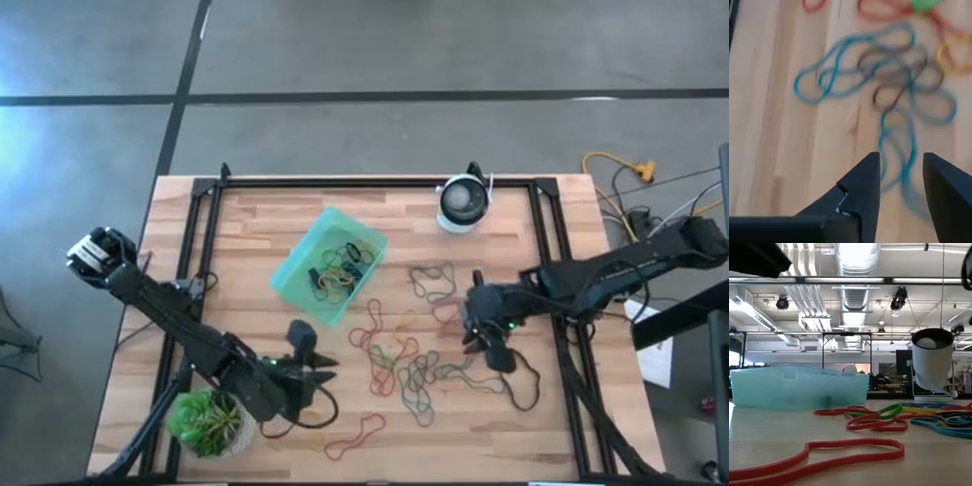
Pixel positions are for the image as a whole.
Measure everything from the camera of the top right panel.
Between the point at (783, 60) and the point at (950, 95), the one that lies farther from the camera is the point at (783, 60).
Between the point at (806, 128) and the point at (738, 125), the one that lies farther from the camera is the point at (738, 125).
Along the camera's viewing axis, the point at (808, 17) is 28.8 centimeters out.
